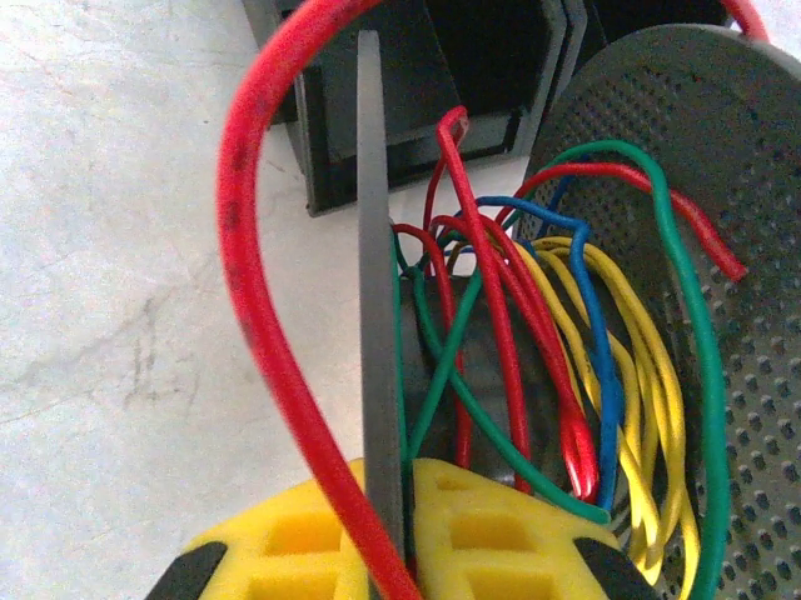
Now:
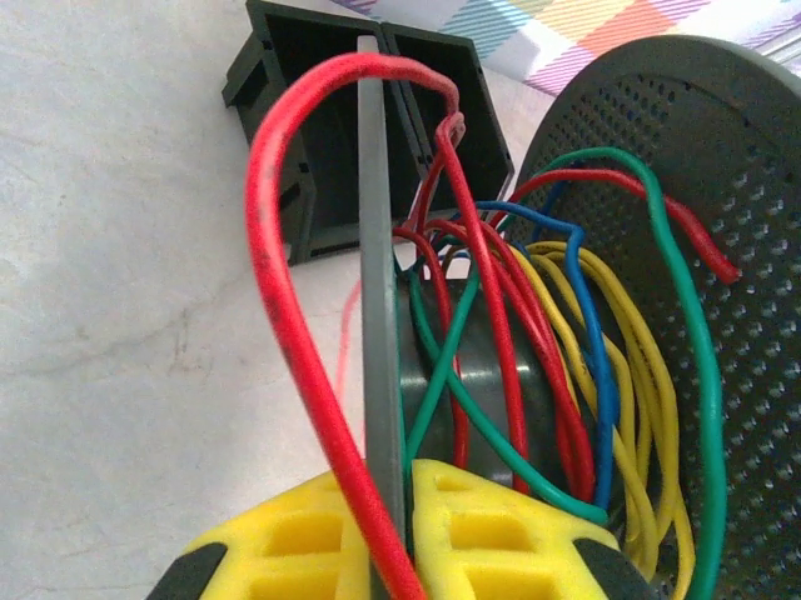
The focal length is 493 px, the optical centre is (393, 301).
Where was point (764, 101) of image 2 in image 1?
moved
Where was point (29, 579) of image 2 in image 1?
out of view
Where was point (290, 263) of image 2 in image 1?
[311, 211]
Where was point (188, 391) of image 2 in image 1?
[159, 430]
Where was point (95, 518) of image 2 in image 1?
out of view
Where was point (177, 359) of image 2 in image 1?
[138, 380]
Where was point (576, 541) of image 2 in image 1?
on the gripper
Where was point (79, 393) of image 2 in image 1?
out of view
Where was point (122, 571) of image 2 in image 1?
out of view
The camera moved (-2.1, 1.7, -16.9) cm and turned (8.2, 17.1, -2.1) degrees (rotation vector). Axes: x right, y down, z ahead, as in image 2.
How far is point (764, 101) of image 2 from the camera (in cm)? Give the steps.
Match in image 1: it moved, so can't triangulate
Depth ≈ 9.5 cm
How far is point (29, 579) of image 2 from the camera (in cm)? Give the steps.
Match in image 1: out of view, so can't triangulate
Depth ≈ 26.4 cm
